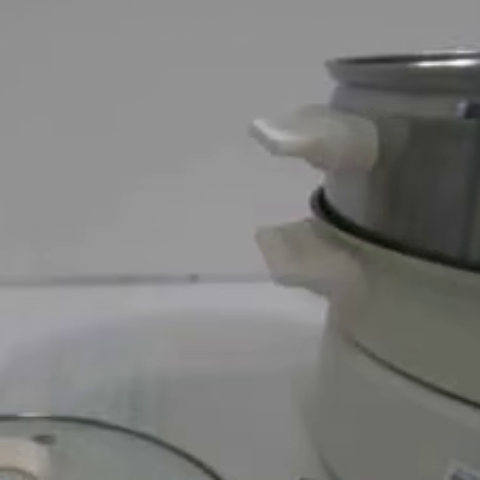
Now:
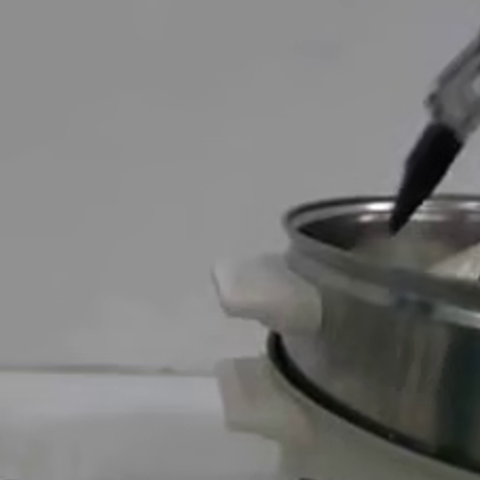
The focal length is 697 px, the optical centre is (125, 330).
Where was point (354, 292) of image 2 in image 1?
[414, 112]
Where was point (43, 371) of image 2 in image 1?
[63, 283]
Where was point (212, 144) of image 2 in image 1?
[231, 32]
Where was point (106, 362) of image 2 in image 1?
[128, 272]
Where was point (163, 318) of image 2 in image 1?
[185, 222]
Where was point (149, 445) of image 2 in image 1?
[178, 344]
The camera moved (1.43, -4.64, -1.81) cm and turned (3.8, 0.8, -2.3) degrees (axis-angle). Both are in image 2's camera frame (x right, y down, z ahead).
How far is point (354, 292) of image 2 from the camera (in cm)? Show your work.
Match in image 1: (414, 112)
Lens distortion: small
Without the rotation = (414, 112) rotated by (-3.8, -0.8, 2.3) degrees = (405, 174)
Parallax in y = 174 - 292 = -118 px
Pixels from centre = 174 - 330 = -156 px
Depth = (focal length * move down - pixels from centre * move ahead) / parallax = (697 * (-4.64) - (-156) * (-1.81)) / (-118) = (-3234.08 - 282.36) / (-118) = -3516.44 / (-118) = 29.8 cm
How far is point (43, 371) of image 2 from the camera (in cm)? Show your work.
Match in image 1: (63, 283)
Lens distortion: small
Without the rotation = (63, 283) rotated by (-3.8, -0.8, 2.3) degrees = (54, 327)
Parallax in y = 327 - 371 = -44 px
Pixels from centre = 327 - 330 = -3 px
Depth = (focal length * move down - pixels from centre * move ahead) / parallax = (697 * (-4.64) - (-3) * (-1.81)) / (-44) = (-3234.08 - 5.43) / (-44) = -3239.51 / (-44) = 73.6 cm
